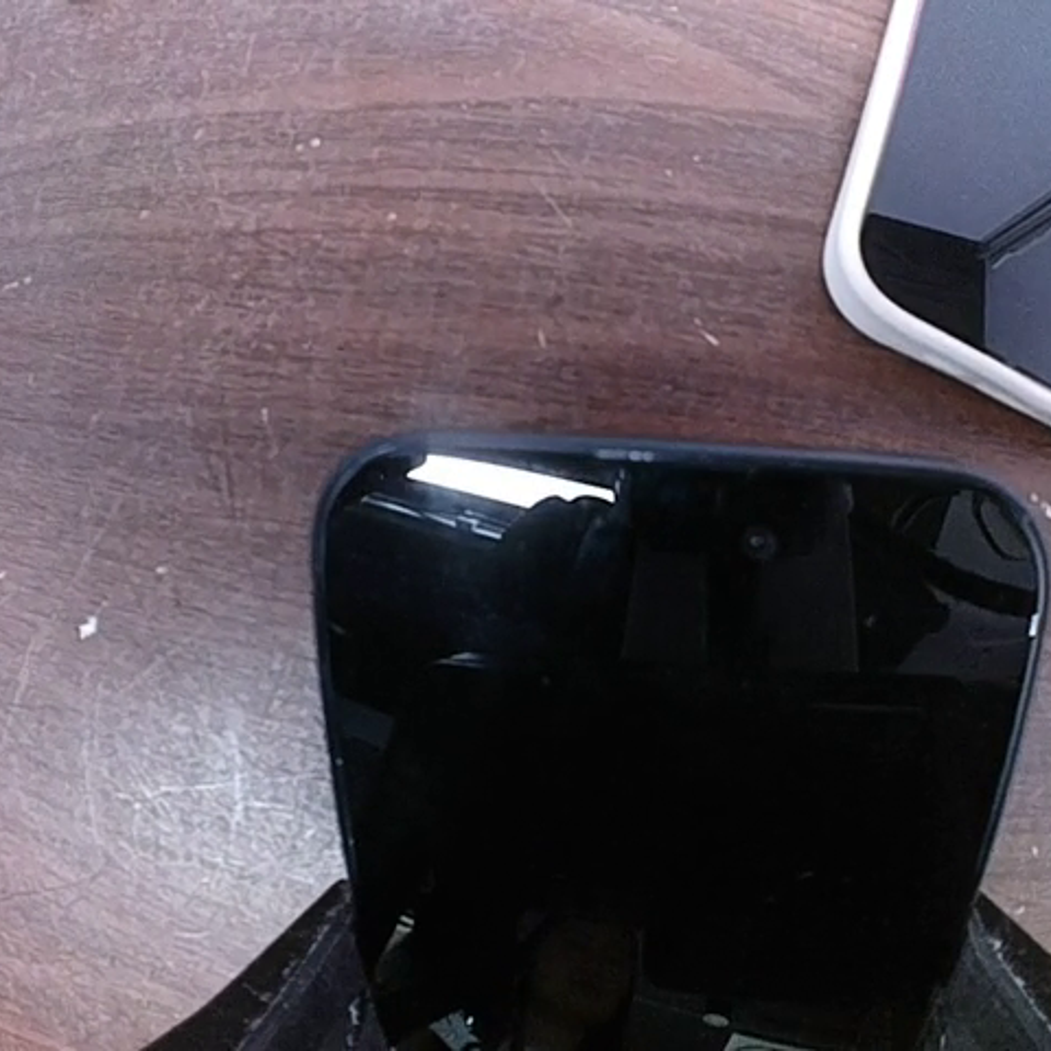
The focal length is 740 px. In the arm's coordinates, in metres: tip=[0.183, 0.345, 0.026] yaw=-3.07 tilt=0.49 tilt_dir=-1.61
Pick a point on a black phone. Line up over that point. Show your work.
Black phone: pixel (682, 745)
Spot straight below the gripper: (646, 918)
Gap right in the picture: about 0.005 m
Gap up in the picture: about 0.025 m
Picture right, in the arm's axes = (cos(yaw), sin(yaw)) = (cos(-3.07), sin(-3.07)) = (-0.997, -0.072)
Picture up, in the arm's axes = (-sin(yaw), cos(yaw)) = (0.072, -0.997)
Move = gap right * picture right + gap up * picture up = 0.005 * (-0.997, -0.072) + 0.025 * (0.072, -0.997) = (-0.003, -0.025) m
Target = tip + move = (0.183, 0.345) + (-0.003, -0.025) = (0.180, 0.320) m
Length of the move = sqrt((-0.003)^2 + (-0.025)^2) = 0.025 m
Already lined up (within 0.02 m)? 0.025 >= 0.02, so no
